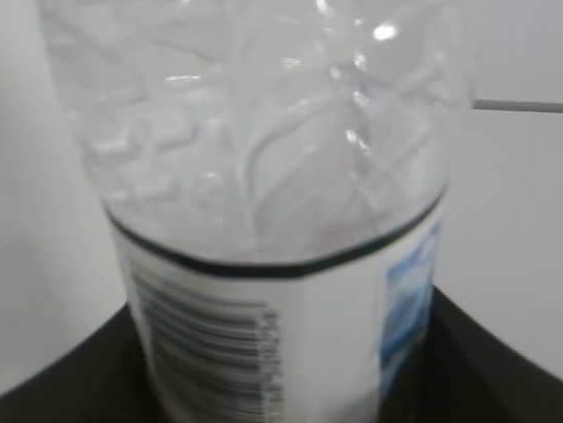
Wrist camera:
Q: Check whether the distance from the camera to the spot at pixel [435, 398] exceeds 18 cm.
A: no
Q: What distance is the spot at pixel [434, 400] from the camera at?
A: That's 8.8 cm.
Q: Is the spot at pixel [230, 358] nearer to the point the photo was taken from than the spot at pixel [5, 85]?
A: yes
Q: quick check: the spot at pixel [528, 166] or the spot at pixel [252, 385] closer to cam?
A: The spot at pixel [252, 385], by the look of it.
